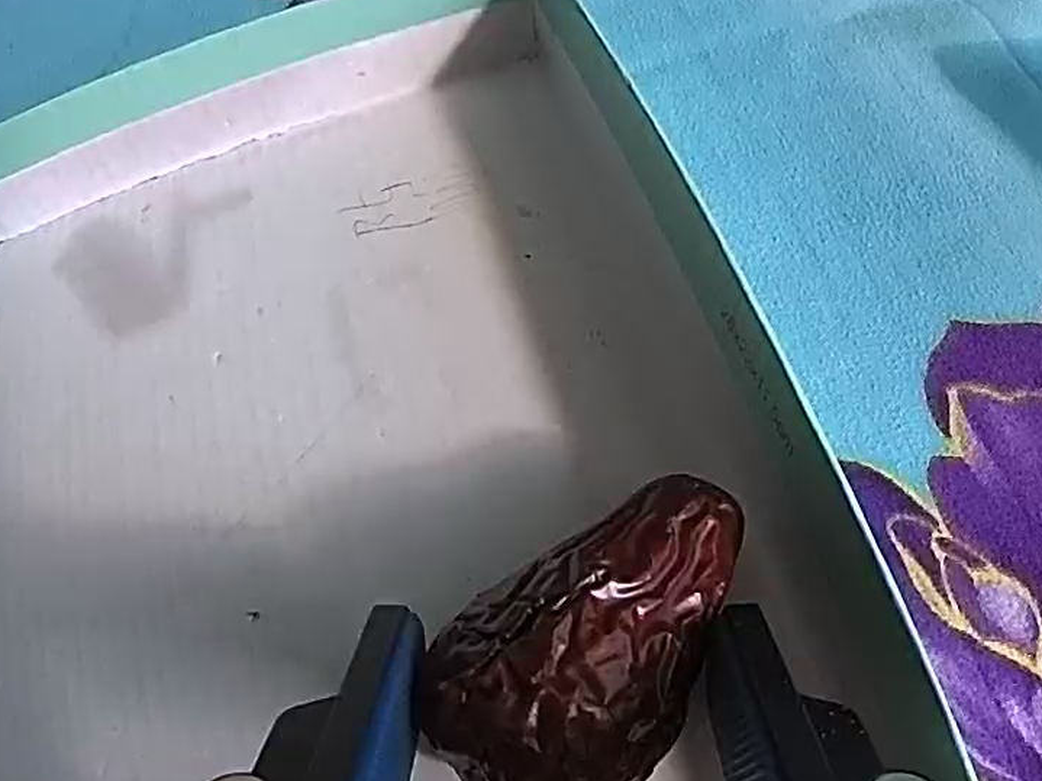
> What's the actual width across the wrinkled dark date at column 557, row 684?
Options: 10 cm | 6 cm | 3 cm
3 cm
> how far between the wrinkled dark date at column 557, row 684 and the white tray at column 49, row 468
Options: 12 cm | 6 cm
12 cm
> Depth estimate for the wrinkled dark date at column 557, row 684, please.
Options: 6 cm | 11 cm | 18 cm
11 cm
